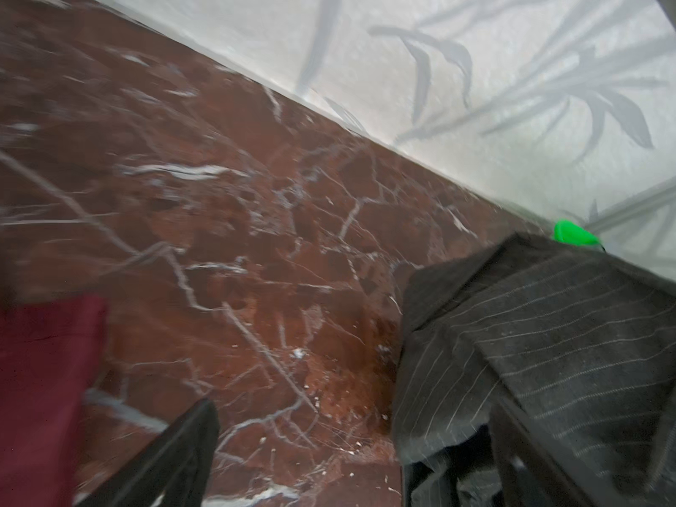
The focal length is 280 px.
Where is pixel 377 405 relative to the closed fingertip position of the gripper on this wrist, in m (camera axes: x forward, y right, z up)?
(0.234, 0.042, -0.114)

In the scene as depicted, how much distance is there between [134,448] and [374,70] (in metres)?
0.518

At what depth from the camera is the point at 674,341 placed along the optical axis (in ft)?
0.576

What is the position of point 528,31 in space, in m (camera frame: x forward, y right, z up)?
(0.392, 0.275, 0.299)

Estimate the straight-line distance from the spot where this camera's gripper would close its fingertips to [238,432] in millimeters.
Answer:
215

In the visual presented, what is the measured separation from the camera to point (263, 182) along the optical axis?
37.4cm

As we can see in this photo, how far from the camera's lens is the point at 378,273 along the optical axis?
0.404m

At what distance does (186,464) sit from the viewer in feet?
0.245

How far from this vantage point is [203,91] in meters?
0.386

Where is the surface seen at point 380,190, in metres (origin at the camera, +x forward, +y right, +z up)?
(0.475, 0.073, 0.099)

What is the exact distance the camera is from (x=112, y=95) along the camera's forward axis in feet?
1.076

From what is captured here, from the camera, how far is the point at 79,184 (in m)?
0.281

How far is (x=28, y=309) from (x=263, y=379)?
7.05 inches

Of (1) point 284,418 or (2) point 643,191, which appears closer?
(1) point 284,418

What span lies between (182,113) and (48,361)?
0.912 feet

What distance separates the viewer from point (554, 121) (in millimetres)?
507

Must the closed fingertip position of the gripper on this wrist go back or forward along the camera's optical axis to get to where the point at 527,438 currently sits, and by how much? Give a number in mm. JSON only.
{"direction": "back", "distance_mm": 26}

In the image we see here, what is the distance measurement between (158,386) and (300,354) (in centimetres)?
12.7

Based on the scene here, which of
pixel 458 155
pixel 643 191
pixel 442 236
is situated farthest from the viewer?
pixel 643 191

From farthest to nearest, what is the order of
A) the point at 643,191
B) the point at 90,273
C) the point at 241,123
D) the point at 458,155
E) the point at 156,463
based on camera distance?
the point at 643,191
the point at 458,155
the point at 241,123
the point at 90,273
the point at 156,463

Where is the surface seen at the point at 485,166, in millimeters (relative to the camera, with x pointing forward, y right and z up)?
(605, 326, 178)

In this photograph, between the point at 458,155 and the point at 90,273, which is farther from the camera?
the point at 458,155

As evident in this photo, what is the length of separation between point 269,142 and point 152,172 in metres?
0.150

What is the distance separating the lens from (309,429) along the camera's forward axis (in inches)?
11.29

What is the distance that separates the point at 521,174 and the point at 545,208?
0.543ft

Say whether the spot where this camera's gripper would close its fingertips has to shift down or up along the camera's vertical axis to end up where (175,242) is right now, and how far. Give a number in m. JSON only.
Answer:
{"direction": "up", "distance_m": 0.061}
